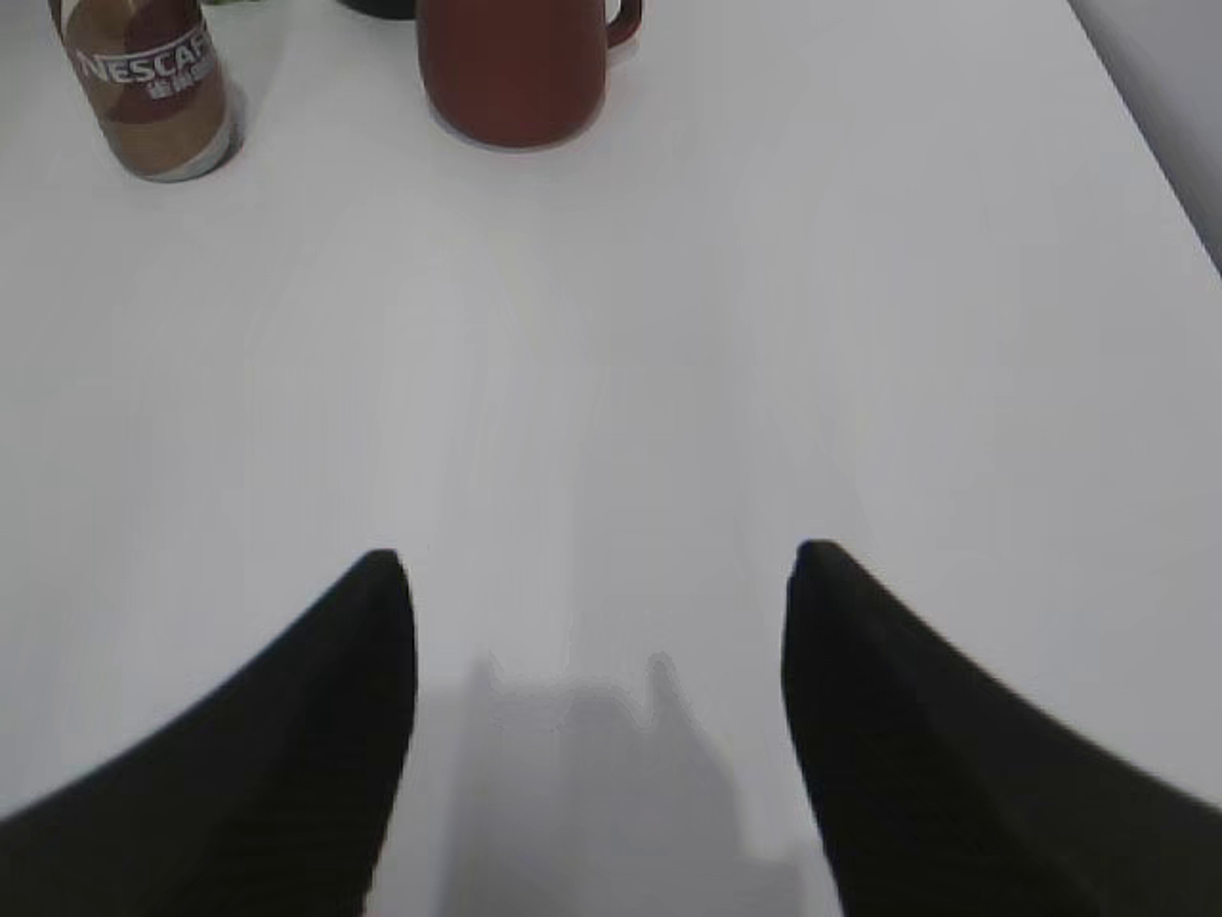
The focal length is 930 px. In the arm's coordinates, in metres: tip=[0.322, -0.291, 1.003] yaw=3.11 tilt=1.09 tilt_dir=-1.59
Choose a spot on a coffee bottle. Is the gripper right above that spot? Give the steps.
Coffee bottle: pixel (142, 56)
Spot straight below the gripper: (612, 882)
Gap right in the picture ~ -0.157 m
Gap up in the picture ~ 0.249 m
Picture right, in the arm's axes = (cos(yaw), sin(yaw)) = (cos(3.11), sin(3.11)) = (-1.000, 0.032)
Picture up, in the arm's axes = (-sin(yaw), cos(yaw)) = (-0.032, -1.000)
Move = gap right * picture right + gap up * picture up = -0.157 * (-1.000, 0.032) + 0.249 * (-0.032, -1.000) = (0.149, -0.254) m
New position = tip + move = (0.322, -0.291) + (0.149, -0.254) = (0.471, -0.545) m
Length of the move = sqrt(0.149**2 + (-0.254)**2) = 0.294 m
Lined up (within 0.02 m)? 0.294 >= 0.02, so no
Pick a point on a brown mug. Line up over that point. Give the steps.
Brown mug: pixel (516, 67)
Spot straight below the gripper: (612, 882)
Gap right in the picture ~ -0.031 m
Gap up in the picture ~ 0.269 m
Picture right, in the arm's axes = (cos(yaw), sin(yaw)) = (cos(3.11), sin(3.11)) = (-1.000, 0.032)
Picture up, in the arm's axes = (-sin(yaw), cos(yaw)) = (-0.032, -1.000)
Move = gap right * picture right + gap up * picture up = -0.031 * (-1.000, 0.032) + 0.269 * (-0.032, -1.000) = (0.022, -0.270) m
New position = tip + move = (0.322, -0.291) + (0.022, -0.270) = (0.344, -0.561) m
Length of the move = sqrt(0.022**2 + (-0.270)**2) = 0.271 m
Lined up already (within 0.02 m)? 0.271 >= 0.02, so no
